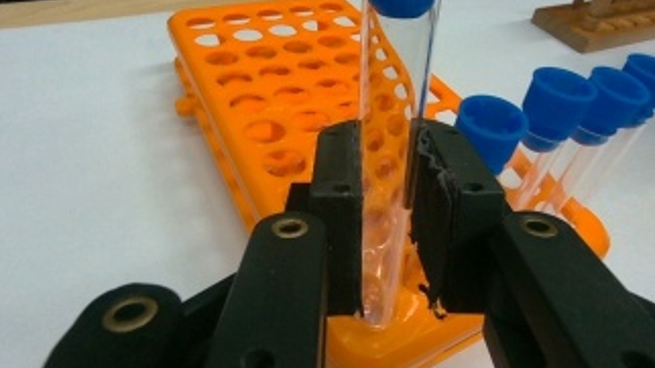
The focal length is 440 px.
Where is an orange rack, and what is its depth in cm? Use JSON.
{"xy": [269, 53], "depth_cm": 25.7}
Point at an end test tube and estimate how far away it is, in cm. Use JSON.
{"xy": [623, 94], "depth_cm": 12.2}
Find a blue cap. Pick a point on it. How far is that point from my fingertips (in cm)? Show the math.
Where the fingertips would meet: pixel (383, 174), depth ≈ 11.4 cm
Blue cap: pixel (491, 123), depth ≈ 9.0 cm
Ahead = object depth − fingertip depth = 9.0 − 11.4 = -2.4 cm
Right of the fingertips ≈ 2.0 cm
Down from the fingertips ≈ -1.2 cm
Distance = √(ahead² + right² + down²) = √((-2.4)² + 2.0² + (-1.2)²) = 3.3 cm
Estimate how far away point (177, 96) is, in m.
0.291
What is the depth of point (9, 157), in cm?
23.6
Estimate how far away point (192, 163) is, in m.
0.246
